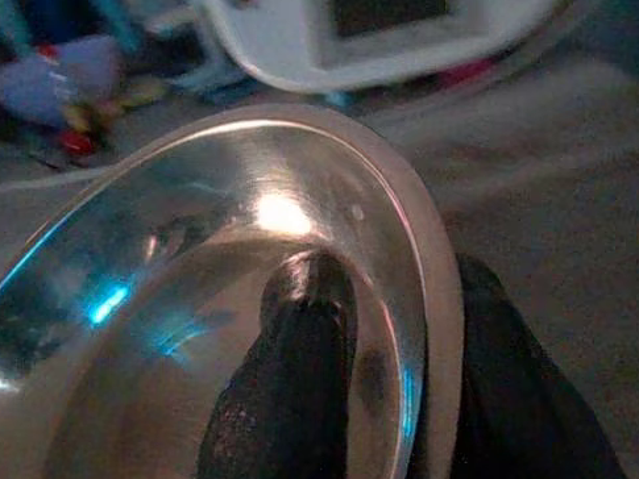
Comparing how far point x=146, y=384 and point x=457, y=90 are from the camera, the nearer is point x=146, y=384.
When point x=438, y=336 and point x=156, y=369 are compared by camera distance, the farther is point x=156, y=369.
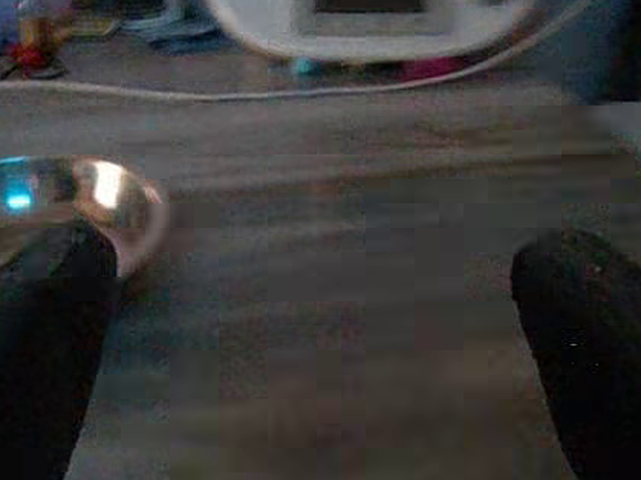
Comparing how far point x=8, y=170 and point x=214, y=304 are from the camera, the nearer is point x=214, y=304.
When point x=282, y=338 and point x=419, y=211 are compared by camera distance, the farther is point x=419, y=211.
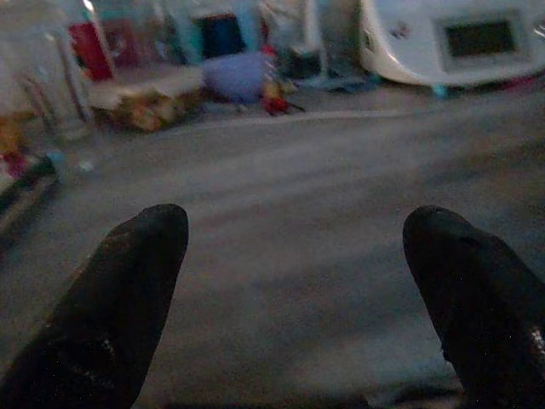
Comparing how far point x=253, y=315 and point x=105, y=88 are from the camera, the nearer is point x=253, y=315.
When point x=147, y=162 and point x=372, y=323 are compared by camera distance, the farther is point x=147, y=162.
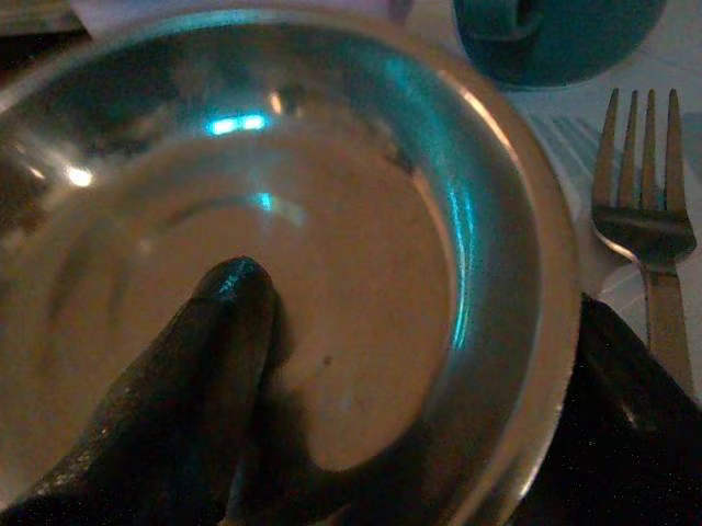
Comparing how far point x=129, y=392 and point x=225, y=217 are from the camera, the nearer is point x=129, y=392.
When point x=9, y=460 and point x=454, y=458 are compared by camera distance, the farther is point x=9, y=460.
